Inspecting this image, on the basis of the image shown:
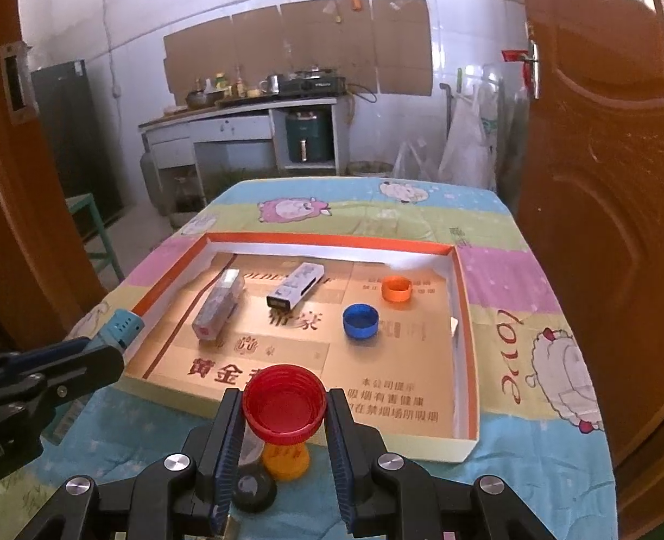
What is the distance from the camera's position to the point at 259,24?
1717 mm

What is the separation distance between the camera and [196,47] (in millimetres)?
1834

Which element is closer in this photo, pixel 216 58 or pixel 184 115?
pixel 184 115

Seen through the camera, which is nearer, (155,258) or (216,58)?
(155,258)

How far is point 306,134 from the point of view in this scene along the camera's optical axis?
5.576 feet

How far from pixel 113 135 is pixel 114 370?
118.97 inches

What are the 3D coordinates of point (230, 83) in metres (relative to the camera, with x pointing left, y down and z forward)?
(0.634, -1.291, 1.958)

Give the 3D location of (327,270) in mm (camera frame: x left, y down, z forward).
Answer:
(5, 0, 364)

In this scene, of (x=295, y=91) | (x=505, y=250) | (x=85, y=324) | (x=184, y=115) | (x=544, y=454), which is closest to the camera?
(x=544, y=454)

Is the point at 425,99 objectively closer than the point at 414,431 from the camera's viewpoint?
No

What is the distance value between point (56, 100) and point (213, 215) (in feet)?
7.747

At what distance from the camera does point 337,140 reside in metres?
1.639

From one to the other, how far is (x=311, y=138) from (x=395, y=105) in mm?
599

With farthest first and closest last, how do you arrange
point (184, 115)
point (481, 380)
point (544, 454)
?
point (184, 115), point (481, 380), point (544, 454)

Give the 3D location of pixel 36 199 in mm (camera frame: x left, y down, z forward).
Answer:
(305, -89, 247)

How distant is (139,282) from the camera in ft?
1.217

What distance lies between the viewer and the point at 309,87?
146.4 centimetres

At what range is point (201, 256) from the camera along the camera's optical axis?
392 millimetres

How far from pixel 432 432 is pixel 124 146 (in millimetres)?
3025

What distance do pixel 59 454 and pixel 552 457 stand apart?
379mm

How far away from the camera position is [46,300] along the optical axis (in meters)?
0.270

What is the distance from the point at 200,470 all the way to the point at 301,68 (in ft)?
7.337

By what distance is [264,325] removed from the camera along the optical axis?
293 millimetres
